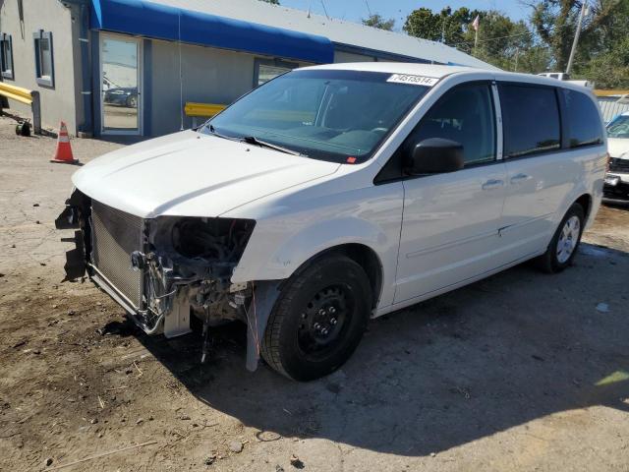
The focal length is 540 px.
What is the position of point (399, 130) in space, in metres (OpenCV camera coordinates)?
(0.56, -0.69, 3.53)

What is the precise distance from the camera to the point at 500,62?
163ft

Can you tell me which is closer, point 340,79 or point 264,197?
point 264,197

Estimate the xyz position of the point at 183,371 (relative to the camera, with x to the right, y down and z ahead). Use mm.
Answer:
(-840, 865, 3461)

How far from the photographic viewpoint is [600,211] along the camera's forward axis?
9.78 meters

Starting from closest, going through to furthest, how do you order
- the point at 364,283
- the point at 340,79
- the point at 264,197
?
the point at 264,197
the point at 364,283
the point at 340,79

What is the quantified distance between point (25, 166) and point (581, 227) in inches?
337

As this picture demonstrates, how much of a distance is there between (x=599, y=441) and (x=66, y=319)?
11.9 feet

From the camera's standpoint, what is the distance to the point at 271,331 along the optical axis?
10.2 feet

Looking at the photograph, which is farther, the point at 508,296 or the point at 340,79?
the point at 508,296

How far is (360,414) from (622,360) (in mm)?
2344

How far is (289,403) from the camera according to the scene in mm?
3250

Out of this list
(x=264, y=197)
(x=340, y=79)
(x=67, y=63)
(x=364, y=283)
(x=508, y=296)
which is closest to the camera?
(x=264, y=197)

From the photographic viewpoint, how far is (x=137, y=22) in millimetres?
12234

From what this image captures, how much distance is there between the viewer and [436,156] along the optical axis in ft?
11.1

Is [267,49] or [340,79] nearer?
[340,79]

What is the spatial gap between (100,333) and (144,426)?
108cm

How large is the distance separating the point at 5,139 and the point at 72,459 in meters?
11.3

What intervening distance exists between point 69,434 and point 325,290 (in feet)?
5.26

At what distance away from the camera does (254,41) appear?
47.4 feet

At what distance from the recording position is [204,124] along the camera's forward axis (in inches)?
179

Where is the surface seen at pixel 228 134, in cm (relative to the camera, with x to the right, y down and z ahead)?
(-65, -77, 411)

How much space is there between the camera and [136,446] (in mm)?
2789
